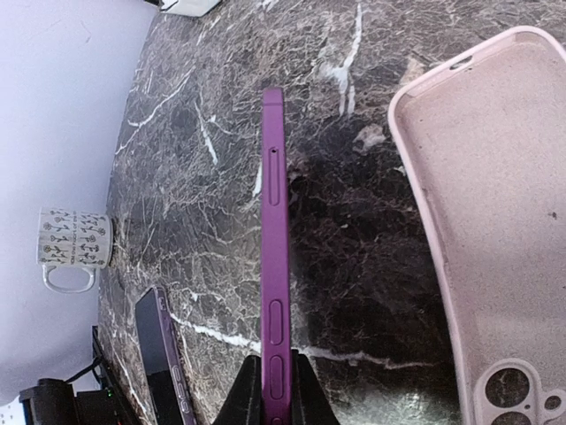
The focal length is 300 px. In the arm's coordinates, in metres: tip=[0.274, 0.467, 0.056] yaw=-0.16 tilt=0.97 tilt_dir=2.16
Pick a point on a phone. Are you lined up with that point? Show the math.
Phone: at (272, 221)
Going straight down, the gripper lands at: (344, 344)
Error right in the picture ~ 0.014 m (measured parallel to the ground, though from here the point appears left of the landing spot)
Error up in the picture ~ 0.047 m
Picture right, in the arm's axes = (cos(yaw), sin(yaw)) = (cos(-0.16), sin(-0.16)) = (0.987, -0.159)
Picture up, in the arm's axes = (-sin(yaw), cos(yaw)) = (0.159, 0.987)
Move = error right * picture right + error up * picture up = 0.014 * (0.987, -0.159) + 0.047 * (0.159, 0.987) = (0.021, 0.044) m
Goal = tip + move = (0.274, 0.467) + (0.021, 0.044) = (0.295, 0.511) m
Length of the move = sqrt(0.021**2 + 0.044**2) = 0.049 m
Lined up (within 0.02 m)? 0.049 >= 0.02, so no
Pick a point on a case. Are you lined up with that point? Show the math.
Case: at (494, 221)
Going straight down, the gripper lands at: (344, 344)
Error right in the picture ~ 0.066 m
Error up in the picture ~ 0.046 m
Picture right, in the arm's axes = (cos(yaw), sin(yaw)) = (cos(-0.16), sin(-0.16)) = (0.987, -0.159)
Picture up, in the arm's axes = (-sin(yaw), cos(yaw)) = (0.159, 0.987)
Move = error right * picture right + error up * picture up = 0.066 * (0.987, -0.159) + 0.046 * (0.159, 0.987) = (0.072, 0.035) m
Goal = tip + move = (0.274, 0.467) + (0.072, 0.035) = (0.346, 0.502) m
Length of the move = sqrt(0.072**2 + 0.035**2) = 0.080 m
Lined up (within 0.02 m)? 0.080 >= 0.02, so no
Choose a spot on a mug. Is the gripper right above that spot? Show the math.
Mug: at (75, 247)
Going straight down, the gripper lands at: (344, 344)
Error right in the picture ~ -0.391 m
Error up in the picture ~ 0.058 m
Picture right, in the arm's axes = (cos(yaw), sin(yaw)) = (cos(-0.16), sin(-0.16)) = (0.987, -0.159)
Picture up, in the arm's axes = (-sin(yaw), cos(yaw)) = (0.159, 0.987)
Move = error right * picture right + error up * picture up = -0.391 * (0.987, -0.159) + 0.058 * (0.159, 0.987) = (-0.377, 0.119) m
Goal = tip + move = (0.274, 0.467) + (-0.377, 0.119) = (-0.103, 0.586) m
Length of the move = sqrt((-0.377)**2 + 0.119**2) = 0.395 m
Lined up (within 0.02 m)? 0.395 >= 0.02, so no
